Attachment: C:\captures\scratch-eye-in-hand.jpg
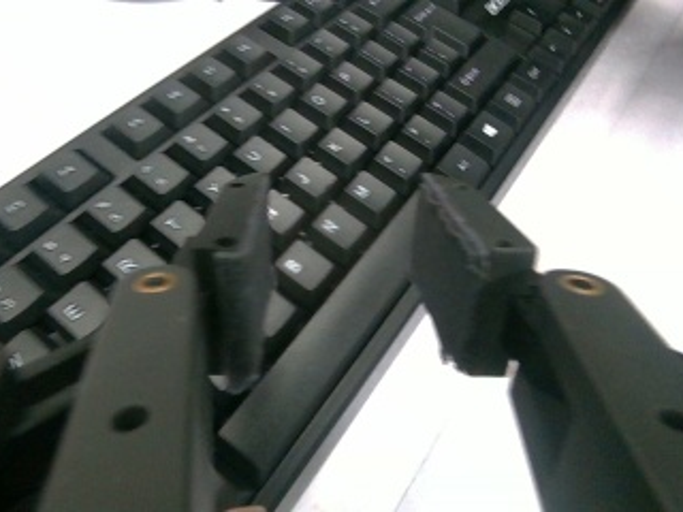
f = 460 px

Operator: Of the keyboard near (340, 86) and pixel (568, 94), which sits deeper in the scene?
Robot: Pixel (568, 94) is further.
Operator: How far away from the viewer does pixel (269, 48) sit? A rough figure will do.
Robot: About 8 in from the camera.
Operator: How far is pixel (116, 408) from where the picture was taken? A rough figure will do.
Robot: Its depth is about 2 in.
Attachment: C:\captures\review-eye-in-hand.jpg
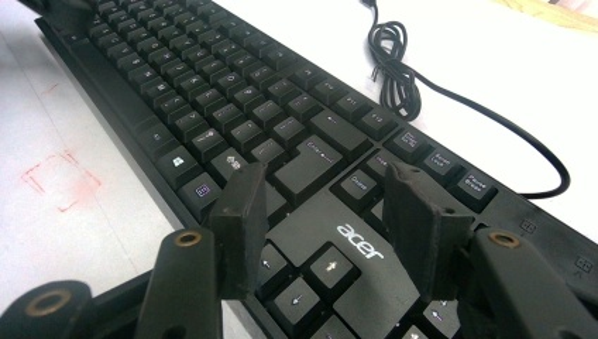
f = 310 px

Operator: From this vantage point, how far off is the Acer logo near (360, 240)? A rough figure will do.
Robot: Roughly 5 in from the viewpoint.
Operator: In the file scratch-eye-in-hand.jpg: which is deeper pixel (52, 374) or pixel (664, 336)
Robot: Farther: pixel (664, 336)
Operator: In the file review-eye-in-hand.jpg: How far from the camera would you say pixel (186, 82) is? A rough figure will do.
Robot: It's about 8 in away.
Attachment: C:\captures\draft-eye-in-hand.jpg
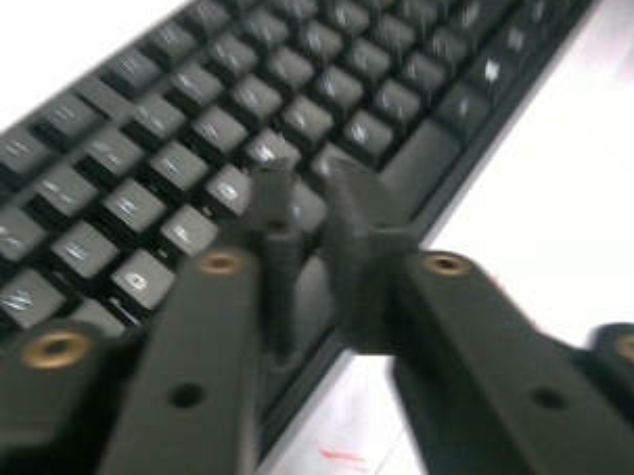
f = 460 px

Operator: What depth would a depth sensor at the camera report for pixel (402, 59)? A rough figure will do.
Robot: Estimated at 7 in.
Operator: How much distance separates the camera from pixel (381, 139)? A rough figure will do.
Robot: Roughly 6 in.
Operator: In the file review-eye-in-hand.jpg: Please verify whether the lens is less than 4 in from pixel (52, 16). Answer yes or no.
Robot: no
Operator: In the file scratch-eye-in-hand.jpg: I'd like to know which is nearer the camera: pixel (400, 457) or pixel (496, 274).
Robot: Pixel (496, 274), it seems.
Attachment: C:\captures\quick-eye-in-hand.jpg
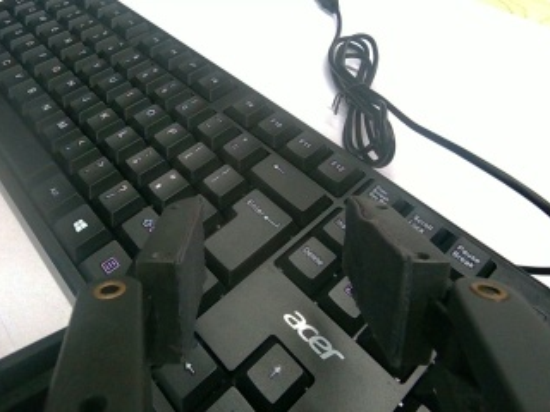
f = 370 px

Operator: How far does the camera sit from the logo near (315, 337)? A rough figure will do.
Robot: The logo near (315, 337) sits about 5 in away.
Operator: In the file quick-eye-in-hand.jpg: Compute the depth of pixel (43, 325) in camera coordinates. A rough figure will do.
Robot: Roughly 5 in from the viewpoint.
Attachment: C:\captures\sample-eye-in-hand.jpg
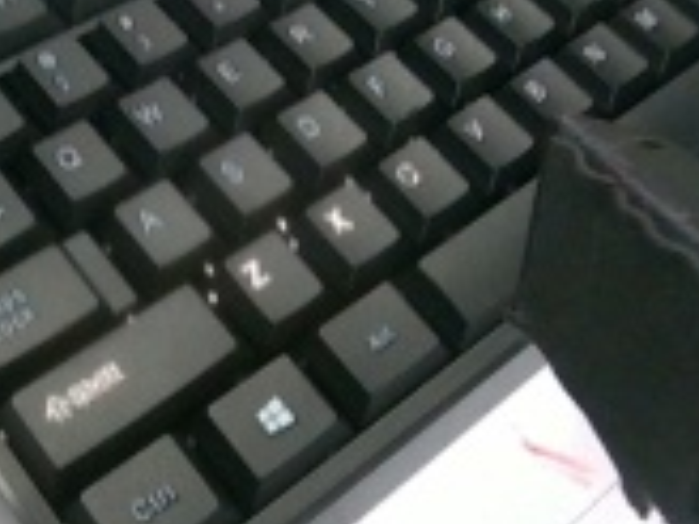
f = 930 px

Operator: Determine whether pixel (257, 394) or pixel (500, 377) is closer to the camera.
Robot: Going with pixel (257, 394).
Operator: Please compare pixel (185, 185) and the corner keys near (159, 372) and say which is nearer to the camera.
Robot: The nearer one is the corner keys near (159, 372).
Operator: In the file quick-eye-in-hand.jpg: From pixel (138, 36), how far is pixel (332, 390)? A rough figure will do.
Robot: The distance is about 9 in.
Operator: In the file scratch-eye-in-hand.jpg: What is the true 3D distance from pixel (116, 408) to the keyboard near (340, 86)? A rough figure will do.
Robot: Approximately 6 in.
